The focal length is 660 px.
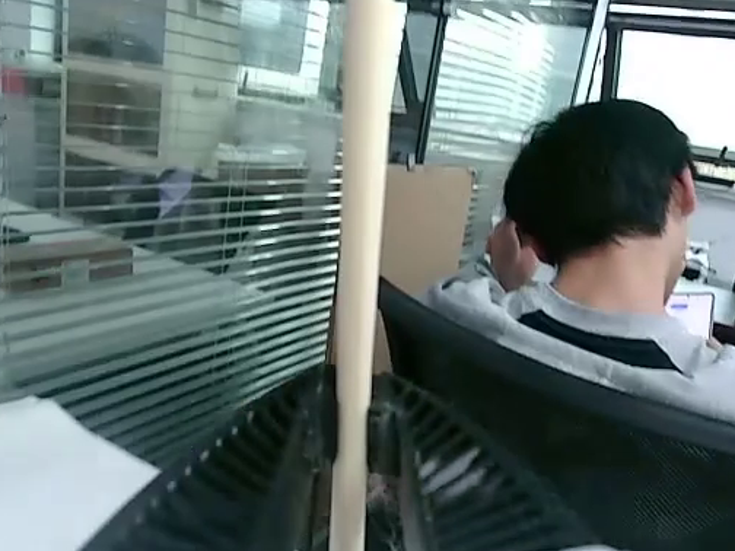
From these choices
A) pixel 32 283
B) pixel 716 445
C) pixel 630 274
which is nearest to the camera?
pixel 716 445

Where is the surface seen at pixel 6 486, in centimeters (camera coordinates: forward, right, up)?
(53.7, -28.9, -16.9)

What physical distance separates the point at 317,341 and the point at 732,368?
71.9 centimetres

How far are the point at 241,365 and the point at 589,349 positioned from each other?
595mm

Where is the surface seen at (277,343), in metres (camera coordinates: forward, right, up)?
(1.084, -0.147, -0.111)

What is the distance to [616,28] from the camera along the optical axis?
2015 millimetres

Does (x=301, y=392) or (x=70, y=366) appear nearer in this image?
(x=301, y=392)

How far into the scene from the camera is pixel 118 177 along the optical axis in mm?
800

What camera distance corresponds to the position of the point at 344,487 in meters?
0.129

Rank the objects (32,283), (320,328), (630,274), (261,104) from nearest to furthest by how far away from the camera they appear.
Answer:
(630,274), (32,283), (261,104), (320,328)

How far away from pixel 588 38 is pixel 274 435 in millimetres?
2145

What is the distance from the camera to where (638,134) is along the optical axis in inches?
24.19

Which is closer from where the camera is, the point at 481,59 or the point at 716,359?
the point at 716,359

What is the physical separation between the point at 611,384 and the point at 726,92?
1708mm

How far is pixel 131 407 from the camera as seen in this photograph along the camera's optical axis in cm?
88.0

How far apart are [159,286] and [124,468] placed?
34.3 cm

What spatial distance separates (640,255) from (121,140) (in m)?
0.594

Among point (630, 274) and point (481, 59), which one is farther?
point (481, 59)

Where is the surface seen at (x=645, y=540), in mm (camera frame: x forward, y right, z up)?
(578, 248, -237)

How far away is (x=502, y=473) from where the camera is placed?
0.318ft

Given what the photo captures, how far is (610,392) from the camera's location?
0.551 metres

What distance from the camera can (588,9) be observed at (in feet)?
6.439

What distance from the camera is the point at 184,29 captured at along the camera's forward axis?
82.5 cm
